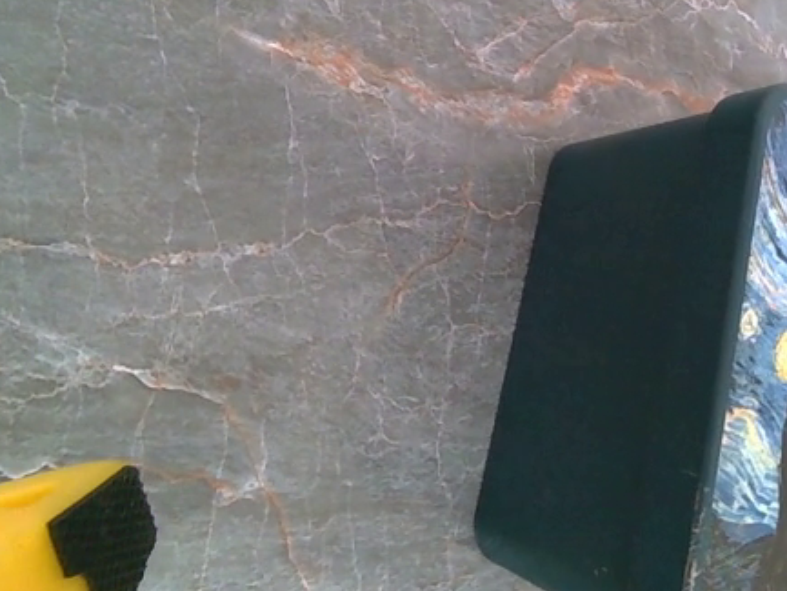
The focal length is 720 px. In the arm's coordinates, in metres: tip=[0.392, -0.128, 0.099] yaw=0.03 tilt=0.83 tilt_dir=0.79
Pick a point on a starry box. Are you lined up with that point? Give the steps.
Starry box: at (631, 373)
Where the gripper would land if lowered vertically: (268, 412)
Offset right in the image ≈ 0.064 m
Offset up in the image ≈ 0.008 m
Image right, in the arm's axes = (cos(yaw), sin(yaw)) = (cos(0.03), sin(0.03)) = (1.000, 0.030)
Image up, in the arm's axes = (-sin(yaw), cos(yaw)) = (-0.030, 1.000)
Move = offset right · image right + offset up · image up = 0.064 · (1.000, 0.030) + 0.008 · (-0.030, 1.000) = (0.064, 0.010) m
Target = tip + move = (0.392, -0.128) + (0.064, 0.010) = (0.456, -0.118) m
Length of the move = √(0.064² + 0.010²) = 0.065 m
Lined up (within 0.02 m)? 0.065 ≥ 0.02, so no
